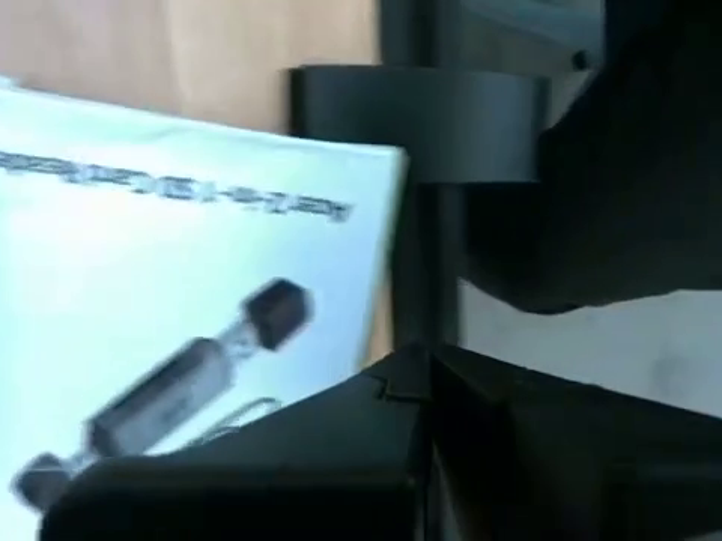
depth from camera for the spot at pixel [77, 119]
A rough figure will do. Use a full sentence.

From where the picture was taken, the spot at pixel [77, 119] is about 11 centimetres away.

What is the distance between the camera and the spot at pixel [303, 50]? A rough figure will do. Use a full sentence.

The range from the camera to the spot at pixel [303, 50] is 12 centimetres.

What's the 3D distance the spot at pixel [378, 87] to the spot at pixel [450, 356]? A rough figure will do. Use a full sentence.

In the real scene, the spot at pixel [378, 87] and the spot at pixel [450, 356] are separated by 7 centimetres, point to point.

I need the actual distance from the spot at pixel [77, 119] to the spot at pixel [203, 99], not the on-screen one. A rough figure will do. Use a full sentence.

Measured in 3D, the distance from the spot at pixel [77, 119] to the spot at pixel [203, 99] is 3 centimetres.

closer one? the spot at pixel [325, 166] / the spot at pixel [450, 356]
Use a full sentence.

Comparing the spot at pixel [325, 166] and the spot at pixel [450, 356], the smaller distance from the camera belongs to the spot at pixel [450, 356].

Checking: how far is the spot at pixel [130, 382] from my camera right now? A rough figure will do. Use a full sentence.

The spot at pixel [130, 382] has a depth from the camera of 11 centimetres.

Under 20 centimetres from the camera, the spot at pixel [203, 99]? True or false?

true

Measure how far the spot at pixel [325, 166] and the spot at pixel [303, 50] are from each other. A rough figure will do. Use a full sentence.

Taking depth into account, the spot at pixel [325, 166] and the spot at pixel [303, 50] are 3 centimetres apart.

